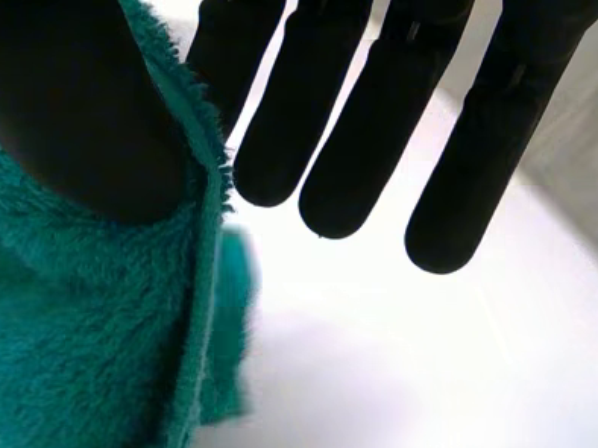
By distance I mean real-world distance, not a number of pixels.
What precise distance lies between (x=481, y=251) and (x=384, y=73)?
1.321 ft

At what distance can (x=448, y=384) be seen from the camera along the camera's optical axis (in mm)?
363

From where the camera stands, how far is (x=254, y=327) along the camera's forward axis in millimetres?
315

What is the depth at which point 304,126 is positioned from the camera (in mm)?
139

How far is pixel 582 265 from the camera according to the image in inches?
23.86

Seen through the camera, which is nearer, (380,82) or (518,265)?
(380,82)

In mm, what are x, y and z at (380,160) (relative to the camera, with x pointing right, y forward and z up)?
(18, 135, 14)

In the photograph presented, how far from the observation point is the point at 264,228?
1.237ft

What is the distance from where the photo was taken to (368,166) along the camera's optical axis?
134mm

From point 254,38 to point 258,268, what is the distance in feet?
0.732

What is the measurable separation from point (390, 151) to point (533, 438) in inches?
11.92

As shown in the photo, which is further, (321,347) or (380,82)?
(321,347)

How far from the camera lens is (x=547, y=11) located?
0.111 meters

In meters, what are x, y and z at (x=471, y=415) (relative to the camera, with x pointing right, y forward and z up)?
(0.101, 0.355, -0.113)

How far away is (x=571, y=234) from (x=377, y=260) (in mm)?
330

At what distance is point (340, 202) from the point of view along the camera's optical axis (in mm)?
134

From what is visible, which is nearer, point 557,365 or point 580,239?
point 557,365

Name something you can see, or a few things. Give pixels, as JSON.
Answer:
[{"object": "towel", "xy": [67, 351]}]
